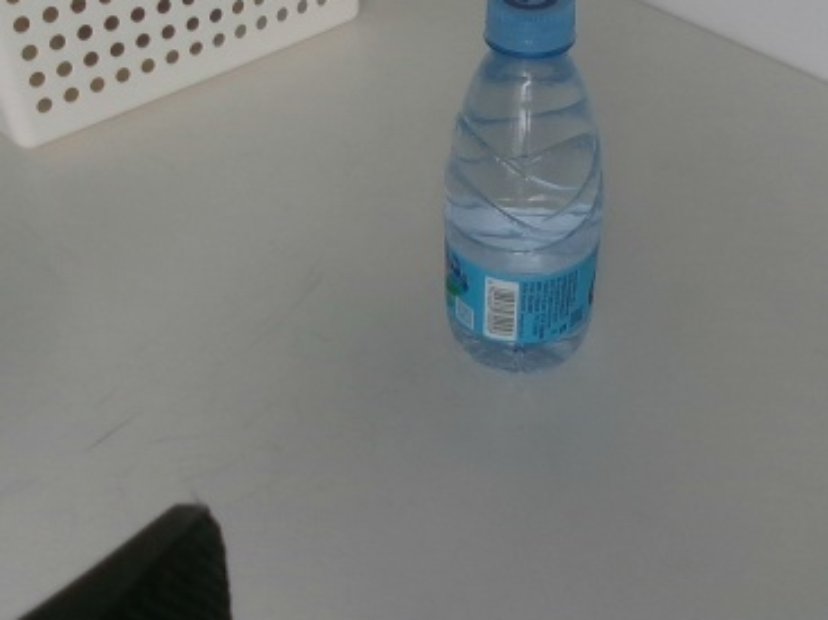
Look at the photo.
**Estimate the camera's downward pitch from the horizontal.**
44°.

